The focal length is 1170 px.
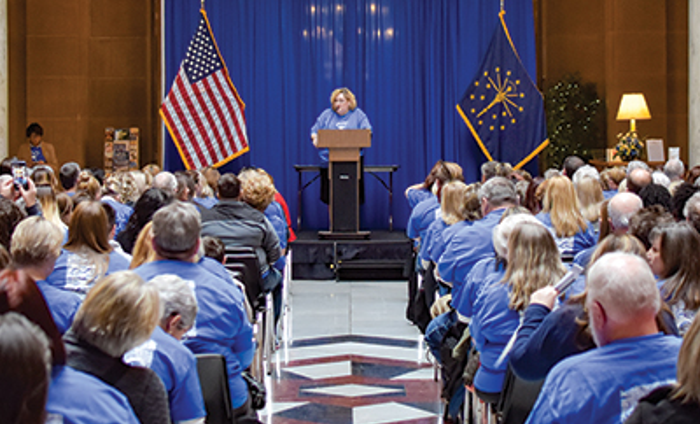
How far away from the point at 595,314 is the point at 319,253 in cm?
917

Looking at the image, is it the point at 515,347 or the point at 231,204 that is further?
the point at 231,204

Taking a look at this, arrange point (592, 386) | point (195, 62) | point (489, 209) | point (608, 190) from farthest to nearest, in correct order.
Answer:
point (195, 62) → point (608, 190) → point (489, 209) → point (592, 386)

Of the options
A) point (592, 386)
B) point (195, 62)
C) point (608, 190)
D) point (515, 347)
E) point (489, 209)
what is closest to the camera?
point (592, 386)

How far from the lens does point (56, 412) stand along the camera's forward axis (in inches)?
99.9

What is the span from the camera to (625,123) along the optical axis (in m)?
16.4

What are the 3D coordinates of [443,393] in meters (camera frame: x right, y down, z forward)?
(0.53, 1.02, 6.68)

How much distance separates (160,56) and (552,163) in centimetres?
586

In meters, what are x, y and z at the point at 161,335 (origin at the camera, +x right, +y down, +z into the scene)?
(-0.56, 0.36, 3.49)

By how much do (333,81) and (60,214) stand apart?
8850 mm

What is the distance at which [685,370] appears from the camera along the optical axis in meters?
2.61

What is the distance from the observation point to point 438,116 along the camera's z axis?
50.9 ft

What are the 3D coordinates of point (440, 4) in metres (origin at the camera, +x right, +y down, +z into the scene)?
(1.19, -2.74, 15.39)

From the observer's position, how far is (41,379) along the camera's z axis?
6.90 ft

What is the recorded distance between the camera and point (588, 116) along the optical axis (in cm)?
1626

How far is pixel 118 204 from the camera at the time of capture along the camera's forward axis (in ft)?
26.3

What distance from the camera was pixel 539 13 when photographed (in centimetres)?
1687

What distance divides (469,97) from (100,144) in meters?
5.55

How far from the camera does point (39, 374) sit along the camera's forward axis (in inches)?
82.7

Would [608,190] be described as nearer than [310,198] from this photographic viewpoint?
Yes

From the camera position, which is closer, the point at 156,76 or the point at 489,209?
the point at 489,209

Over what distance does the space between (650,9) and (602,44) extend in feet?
2.72

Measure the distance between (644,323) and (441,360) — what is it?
358cm
